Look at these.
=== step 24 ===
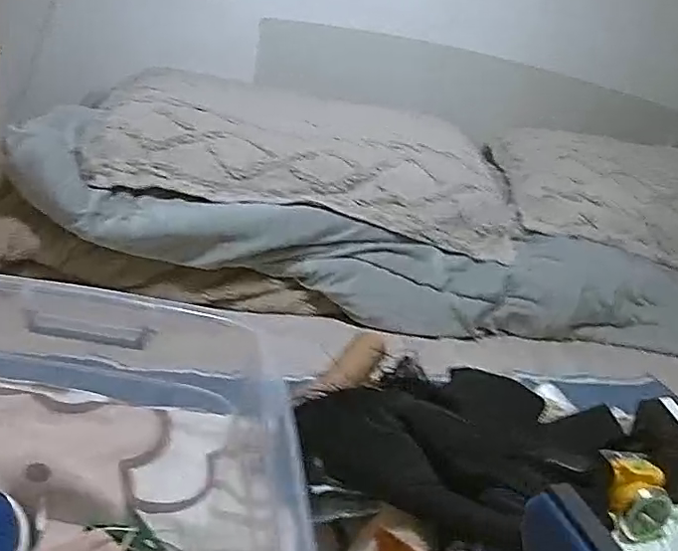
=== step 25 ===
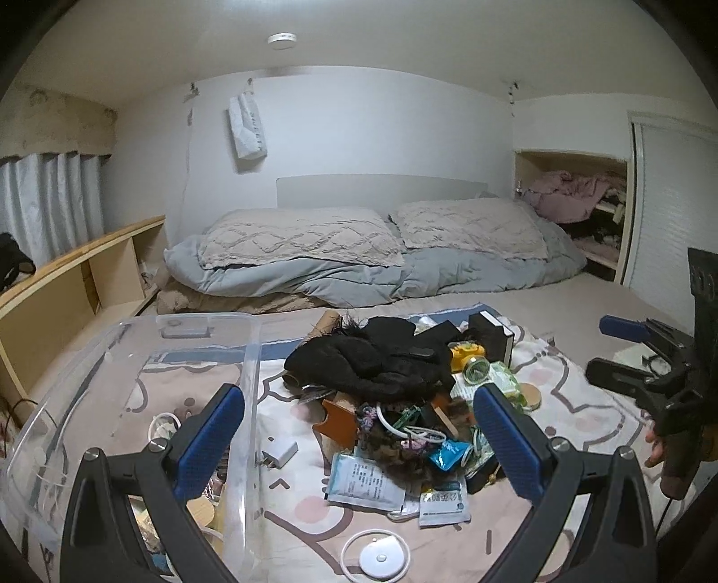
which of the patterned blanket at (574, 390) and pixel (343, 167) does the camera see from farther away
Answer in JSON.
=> {"estimate": "pixel (343, 167)"}
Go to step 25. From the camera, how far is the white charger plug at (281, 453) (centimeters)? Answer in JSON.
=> {"estimate_cm": 34.7}
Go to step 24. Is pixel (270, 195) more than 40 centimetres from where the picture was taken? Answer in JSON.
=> {"estimate": true}
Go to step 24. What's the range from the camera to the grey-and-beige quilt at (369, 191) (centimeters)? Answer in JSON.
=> {"estimate_cm": 88.3}
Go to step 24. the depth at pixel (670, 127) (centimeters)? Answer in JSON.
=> {"estimate_cm": 137.4}
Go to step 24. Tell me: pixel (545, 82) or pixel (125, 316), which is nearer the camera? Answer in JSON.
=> {"estimate": "pixel (125, 316)"}
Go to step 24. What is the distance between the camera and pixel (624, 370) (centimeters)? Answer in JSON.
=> {"estimate_cm": 84.4}
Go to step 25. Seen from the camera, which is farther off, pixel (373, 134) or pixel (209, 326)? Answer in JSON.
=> {"estimate": "pixel (373, 134)"}
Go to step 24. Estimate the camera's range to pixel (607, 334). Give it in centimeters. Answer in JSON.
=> {"estimate_cm": 93.4}
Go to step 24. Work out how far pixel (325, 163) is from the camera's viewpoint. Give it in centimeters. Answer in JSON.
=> {"estimate_cm": 89.0}
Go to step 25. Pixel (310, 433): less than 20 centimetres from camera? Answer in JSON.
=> {"estimate": false}
